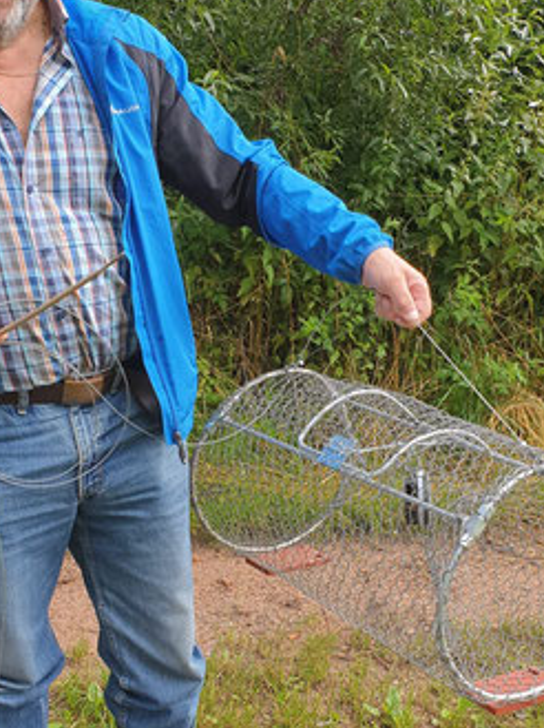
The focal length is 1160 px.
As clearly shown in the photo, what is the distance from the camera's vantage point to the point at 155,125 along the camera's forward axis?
239 cm

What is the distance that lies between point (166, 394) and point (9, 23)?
751 mm

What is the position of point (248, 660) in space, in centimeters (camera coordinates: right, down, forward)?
(-7, 95, 370)

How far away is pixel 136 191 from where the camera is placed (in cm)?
225

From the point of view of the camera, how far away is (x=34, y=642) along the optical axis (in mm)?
2311

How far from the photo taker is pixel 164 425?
2.34 m

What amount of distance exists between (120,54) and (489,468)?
1995 millimetres

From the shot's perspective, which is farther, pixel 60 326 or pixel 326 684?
pixel 326 684

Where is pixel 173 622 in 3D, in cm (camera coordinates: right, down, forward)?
(-21, 54, 243)

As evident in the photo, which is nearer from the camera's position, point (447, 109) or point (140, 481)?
point (140, 481)

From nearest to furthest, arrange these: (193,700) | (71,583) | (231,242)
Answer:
(193,700), (71,583), (231,242)

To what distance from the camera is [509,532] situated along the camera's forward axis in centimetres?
460

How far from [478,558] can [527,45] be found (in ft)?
9.75

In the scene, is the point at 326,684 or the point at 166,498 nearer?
the point at 166,498

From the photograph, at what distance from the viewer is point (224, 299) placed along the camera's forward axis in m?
5.54

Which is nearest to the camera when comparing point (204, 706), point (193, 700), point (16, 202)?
point (16, 202)

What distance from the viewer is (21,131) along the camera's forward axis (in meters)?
2.19

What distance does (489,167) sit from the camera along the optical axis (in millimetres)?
5702

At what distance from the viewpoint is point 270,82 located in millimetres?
5529

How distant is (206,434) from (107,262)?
71.7 inches

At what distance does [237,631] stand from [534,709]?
106 centimetres

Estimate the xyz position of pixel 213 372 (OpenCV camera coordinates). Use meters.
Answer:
(-0.28, 0.04, 5.54)

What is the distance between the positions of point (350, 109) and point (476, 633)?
3052 mm
